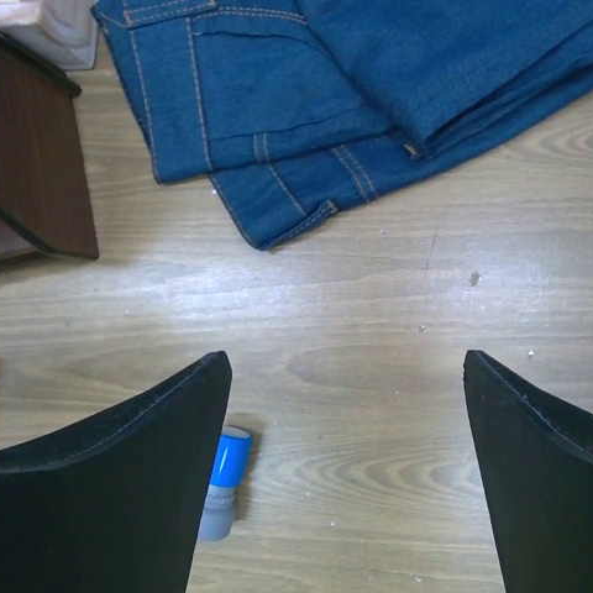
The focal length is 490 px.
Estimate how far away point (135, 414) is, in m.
0.10
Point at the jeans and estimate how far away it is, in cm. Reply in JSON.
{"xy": [313, 108], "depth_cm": 31.5}
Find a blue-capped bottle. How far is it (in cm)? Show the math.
Pixel: (232, 454)
Endpoints: (212, 540), (238, 429)
Apparent span = sqrt((238 - 212)**2 + (540 - 429)**2) = 114 px
Real span ~ 6.8 cm
Distance = focal length * real span / apparent span = 490 * 6.8 / 114 = 29.2 cm
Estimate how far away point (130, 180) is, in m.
0.34
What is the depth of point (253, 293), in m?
0.33
